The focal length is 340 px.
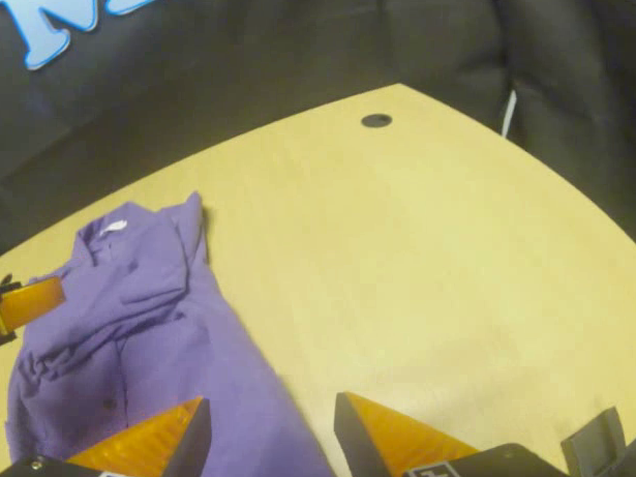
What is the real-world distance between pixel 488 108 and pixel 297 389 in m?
0.811

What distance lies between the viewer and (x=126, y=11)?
37.5 cm

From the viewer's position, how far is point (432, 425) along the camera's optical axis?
194 mm

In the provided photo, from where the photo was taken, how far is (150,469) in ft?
0.225

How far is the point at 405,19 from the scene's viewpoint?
519 mm

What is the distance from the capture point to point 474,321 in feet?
0.812

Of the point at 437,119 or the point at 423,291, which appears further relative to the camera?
the point at 437,119

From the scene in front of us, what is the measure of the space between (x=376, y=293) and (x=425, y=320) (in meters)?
0.053

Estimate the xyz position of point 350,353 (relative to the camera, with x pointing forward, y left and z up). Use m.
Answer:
(0.254, -0.029, -0.104)

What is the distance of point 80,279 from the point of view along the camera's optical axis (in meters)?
0.385

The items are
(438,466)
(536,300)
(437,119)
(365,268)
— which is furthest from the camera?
(437,119)

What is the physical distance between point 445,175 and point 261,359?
1.046 feet

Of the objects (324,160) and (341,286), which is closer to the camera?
(341,286)

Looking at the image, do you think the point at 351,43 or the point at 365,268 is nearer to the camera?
the point at 365,268

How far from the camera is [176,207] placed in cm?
45.6

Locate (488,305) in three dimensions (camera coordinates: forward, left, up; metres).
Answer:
(0.254, -0.148, -0.062)

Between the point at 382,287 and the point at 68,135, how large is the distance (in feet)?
2.112

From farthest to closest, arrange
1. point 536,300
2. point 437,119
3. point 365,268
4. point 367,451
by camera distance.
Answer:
point 437,119 → point 365,268 → point 536,300 → point 367,451

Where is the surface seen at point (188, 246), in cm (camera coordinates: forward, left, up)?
(36.7, 15.0, -1.0)

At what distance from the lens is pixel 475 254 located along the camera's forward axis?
29.5 cm

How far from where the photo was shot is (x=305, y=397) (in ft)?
0.762

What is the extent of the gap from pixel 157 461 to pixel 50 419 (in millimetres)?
286

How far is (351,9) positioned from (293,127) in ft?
0.998
